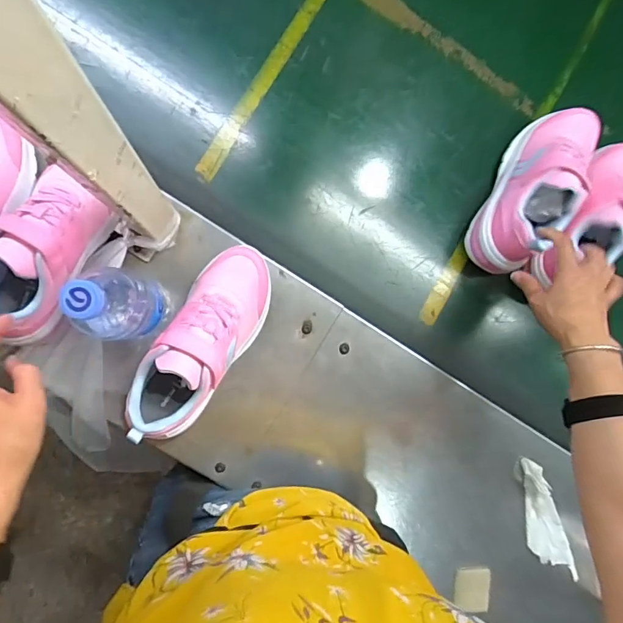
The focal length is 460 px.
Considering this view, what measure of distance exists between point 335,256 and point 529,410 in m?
0.395

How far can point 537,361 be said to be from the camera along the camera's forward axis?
698 millimetres

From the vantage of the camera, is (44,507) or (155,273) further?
(44,507)

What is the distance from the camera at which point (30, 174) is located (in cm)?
53.4

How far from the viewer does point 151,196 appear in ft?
1.418

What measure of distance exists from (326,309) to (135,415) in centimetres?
26.3

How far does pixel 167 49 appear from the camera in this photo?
2.004ft

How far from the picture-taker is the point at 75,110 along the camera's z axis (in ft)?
0.800

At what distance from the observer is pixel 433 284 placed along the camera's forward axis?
0.658m

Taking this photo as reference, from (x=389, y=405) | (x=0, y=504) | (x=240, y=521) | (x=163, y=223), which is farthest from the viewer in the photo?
(x=389, y=405)

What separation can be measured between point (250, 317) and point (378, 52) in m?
0.414

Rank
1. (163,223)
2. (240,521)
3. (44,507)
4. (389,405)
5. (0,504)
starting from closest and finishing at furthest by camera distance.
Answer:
(0,504)
(240,521)
(163,223)
(389,405)
(44,507)

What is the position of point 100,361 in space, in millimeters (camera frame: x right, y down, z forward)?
(-243, 57, 534)

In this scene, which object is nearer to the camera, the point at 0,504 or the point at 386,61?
the point at 0,504

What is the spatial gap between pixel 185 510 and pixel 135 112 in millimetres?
488

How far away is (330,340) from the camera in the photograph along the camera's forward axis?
0.608m

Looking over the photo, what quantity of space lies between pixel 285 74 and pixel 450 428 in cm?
54.0

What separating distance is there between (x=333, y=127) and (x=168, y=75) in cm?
22.7

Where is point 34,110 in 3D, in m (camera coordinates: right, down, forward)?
(-0.128, -0.093, 0.214)

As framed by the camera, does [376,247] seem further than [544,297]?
Yes

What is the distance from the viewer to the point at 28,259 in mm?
455

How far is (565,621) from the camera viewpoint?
65.6cm

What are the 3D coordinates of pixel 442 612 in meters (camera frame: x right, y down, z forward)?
(0.083, 0.190, 0.292)
